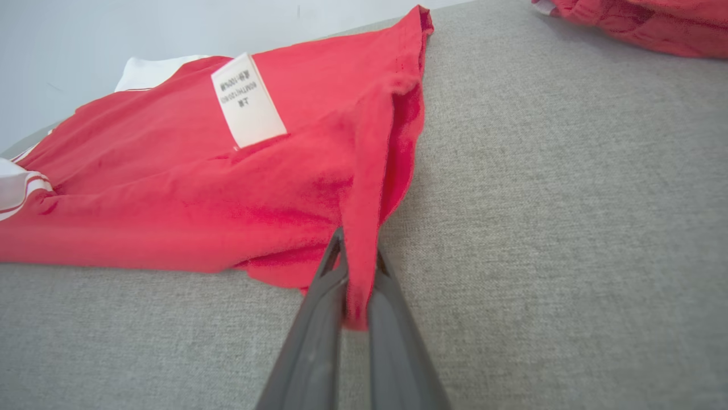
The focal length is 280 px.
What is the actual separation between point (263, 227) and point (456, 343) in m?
0.098

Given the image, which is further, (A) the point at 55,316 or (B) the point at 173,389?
(A) the point at 55,316

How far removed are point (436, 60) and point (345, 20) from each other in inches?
13.52

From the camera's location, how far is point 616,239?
0.338ft

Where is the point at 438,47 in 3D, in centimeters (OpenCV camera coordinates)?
(5.9, -14.0, 21.7)

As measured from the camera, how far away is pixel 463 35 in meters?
0.222

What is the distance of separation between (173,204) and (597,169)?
0.692 feet

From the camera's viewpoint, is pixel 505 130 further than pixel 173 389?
Yes

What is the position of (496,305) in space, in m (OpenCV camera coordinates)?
(0.048, 0.029, 0.101)

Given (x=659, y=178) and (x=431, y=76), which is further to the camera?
(x=431, y=76)

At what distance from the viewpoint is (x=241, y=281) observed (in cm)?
13.2

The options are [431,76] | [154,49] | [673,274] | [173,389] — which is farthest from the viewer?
[154,49]

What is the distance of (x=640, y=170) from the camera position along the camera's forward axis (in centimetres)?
11.6

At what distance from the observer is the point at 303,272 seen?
123mm

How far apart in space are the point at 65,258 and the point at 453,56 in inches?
11.43

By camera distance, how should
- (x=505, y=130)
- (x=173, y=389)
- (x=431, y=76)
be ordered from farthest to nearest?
(x=431, y=76)
(x=505, y=130)
(x=173, y=389)

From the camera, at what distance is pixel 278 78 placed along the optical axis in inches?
9.23

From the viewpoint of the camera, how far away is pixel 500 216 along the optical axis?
119 mm

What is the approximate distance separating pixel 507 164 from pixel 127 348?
0.200 meters

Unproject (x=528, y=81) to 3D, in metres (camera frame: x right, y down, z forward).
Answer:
(0.100, -0.087, 0.165)

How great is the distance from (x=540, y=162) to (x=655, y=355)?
0.085 metres

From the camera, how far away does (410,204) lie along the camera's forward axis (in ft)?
0.433

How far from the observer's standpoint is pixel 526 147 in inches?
5.34
